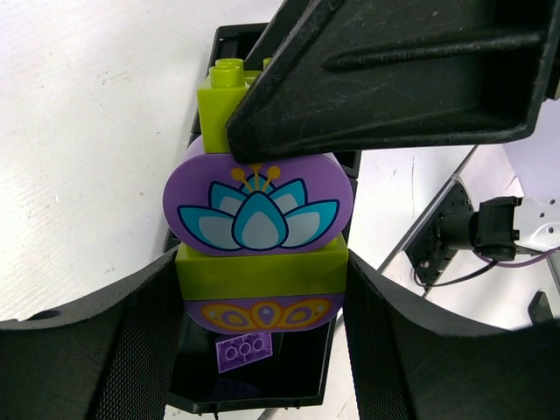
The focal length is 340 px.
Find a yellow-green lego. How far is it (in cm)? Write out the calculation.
Pixel: (208, 277)
Edges: (177, 273), (347, 263)
Size in pixels = √((347 - 177)² + (273 - 263)²) = 170 px
Real size ≈ 6.2 cm
Distance from the camera = focal length × real size / size in pixels = 340 × 6.2 / 170 = 12.4 cm
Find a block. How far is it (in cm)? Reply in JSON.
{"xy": [241, 350], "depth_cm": 36.1}
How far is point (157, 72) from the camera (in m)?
0.348
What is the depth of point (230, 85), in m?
0.099
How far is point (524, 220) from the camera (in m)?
0.445
